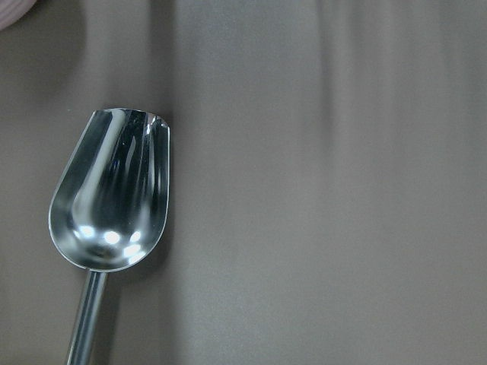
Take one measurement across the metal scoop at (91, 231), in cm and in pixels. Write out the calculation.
Physical size ≈ 8.3 cm
Edge pixels: (49, 213), (146, 255)
Size in pixels = √((146 − 49)² + (255 − 213)²) = 106 px
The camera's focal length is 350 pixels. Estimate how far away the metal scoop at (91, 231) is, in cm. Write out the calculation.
Depth = focal length × physical size / size in pixels = 350 × 8.3 / 106 = 27.4 cm
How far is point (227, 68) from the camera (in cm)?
33.1
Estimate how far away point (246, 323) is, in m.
0.340
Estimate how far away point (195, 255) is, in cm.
33.6
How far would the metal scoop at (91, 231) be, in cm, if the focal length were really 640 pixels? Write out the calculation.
Depth = focal length × physical size / size in pixels = 640 × 8.3 / 106 = 50.1 cm
